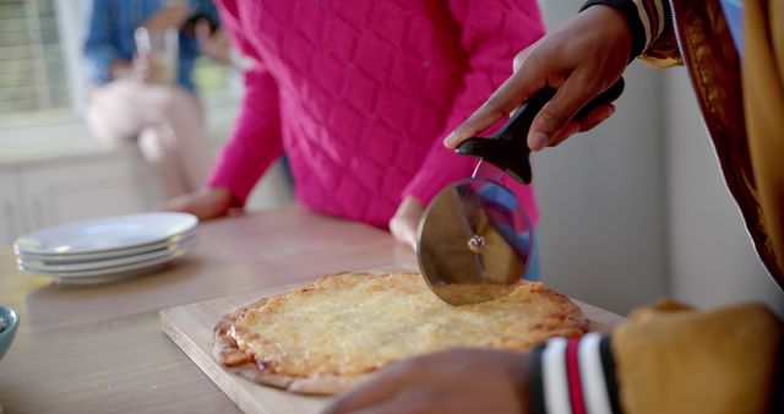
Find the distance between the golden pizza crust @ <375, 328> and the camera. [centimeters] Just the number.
107.0
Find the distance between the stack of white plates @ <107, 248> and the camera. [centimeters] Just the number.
135.2
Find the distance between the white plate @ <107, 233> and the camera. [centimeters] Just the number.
149.9
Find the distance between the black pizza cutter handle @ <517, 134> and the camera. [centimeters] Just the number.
108.4
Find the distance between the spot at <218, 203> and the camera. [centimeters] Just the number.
172.1
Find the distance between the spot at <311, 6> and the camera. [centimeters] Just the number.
148.3
